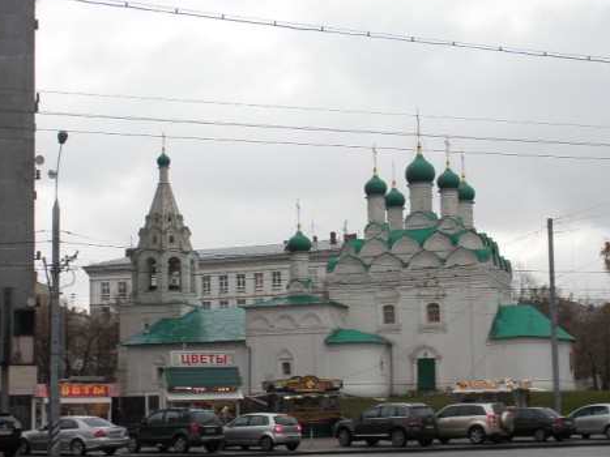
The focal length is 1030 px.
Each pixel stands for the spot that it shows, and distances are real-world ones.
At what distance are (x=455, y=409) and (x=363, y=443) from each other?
428 centimetres

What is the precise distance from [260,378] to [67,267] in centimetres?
3570

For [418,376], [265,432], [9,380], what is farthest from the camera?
[418,376]

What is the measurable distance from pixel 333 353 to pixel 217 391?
9775 mm

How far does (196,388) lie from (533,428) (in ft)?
92.2

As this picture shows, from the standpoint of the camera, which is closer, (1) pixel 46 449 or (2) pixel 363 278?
(1) pixel 46 449

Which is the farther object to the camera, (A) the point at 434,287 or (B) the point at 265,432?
(A) the point at 434,287

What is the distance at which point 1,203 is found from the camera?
57530 mm

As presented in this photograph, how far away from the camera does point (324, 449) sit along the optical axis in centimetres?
3451

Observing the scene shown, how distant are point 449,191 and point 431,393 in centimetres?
1504

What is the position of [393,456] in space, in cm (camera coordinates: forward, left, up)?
(2960, -259, -663)

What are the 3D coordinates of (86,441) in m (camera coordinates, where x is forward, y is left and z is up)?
(34.44, 7.33, -7.18)

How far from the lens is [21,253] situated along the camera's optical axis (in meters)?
57.9

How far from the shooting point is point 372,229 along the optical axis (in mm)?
73723

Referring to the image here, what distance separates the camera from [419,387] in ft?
223

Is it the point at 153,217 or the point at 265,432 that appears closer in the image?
the point at 265,432

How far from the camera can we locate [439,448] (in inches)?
1348

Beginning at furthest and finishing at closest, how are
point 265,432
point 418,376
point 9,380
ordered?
point 418,376 → point 9,380 → point 265,432

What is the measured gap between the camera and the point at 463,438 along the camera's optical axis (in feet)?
124

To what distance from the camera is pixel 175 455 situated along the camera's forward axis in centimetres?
3254

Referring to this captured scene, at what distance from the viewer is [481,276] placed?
6841cm

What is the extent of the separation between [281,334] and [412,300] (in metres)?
9.19

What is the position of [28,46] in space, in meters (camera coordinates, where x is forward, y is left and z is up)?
(58.44, 15.39, 10.09)
